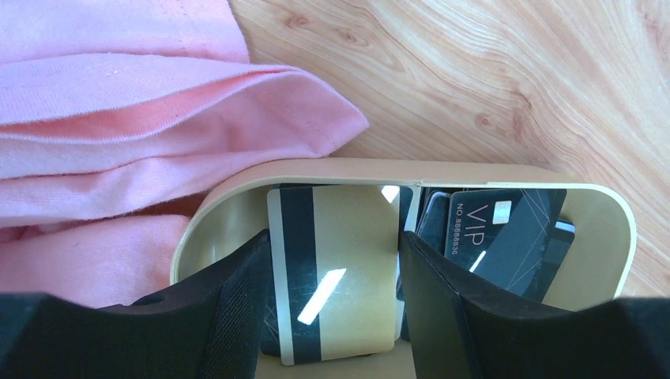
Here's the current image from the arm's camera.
depth separation the pink cloth at [119, 118] to the oval tan dish at [617, 214] ... 2.1 in.
depth separation point [144, 130] to point [570, 117] ... 2.9 in.
depth separation point [155, 200] to the tan-gold card at [340, 269] ... 1.2 in.
